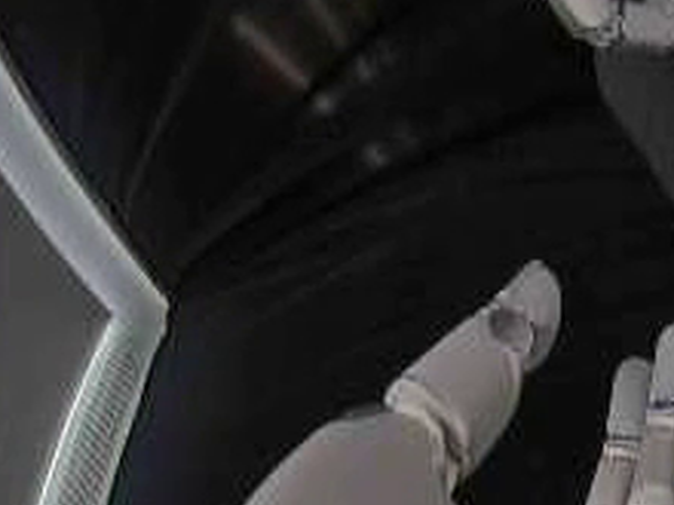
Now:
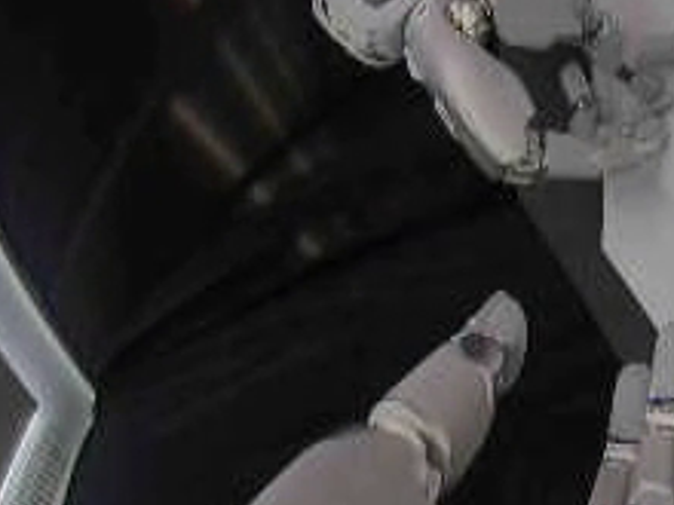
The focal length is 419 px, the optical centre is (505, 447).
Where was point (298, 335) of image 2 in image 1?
[369, 240]
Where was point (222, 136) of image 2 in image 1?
[285, 47]
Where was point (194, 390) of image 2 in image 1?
[264, 298]
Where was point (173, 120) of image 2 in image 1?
[235, 37]
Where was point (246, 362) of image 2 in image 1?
[316, 269]
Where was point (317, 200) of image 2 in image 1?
[385, 106]
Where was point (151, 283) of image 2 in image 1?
[218, 197]
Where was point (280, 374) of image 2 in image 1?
[351, 279]
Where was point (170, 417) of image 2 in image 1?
[240, 326]
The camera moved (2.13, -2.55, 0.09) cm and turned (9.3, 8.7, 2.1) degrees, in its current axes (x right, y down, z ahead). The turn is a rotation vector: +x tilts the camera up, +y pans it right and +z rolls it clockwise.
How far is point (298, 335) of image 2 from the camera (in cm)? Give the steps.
Match in image 1: (369, 240)
Lens distortion: too large to triangulate
Depth ≈ 138.4 cm
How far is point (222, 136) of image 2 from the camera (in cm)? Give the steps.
Match in image 1: (285, 47)
Lens distortion: too large to triangulate
Depth ≈ 102.1 cm
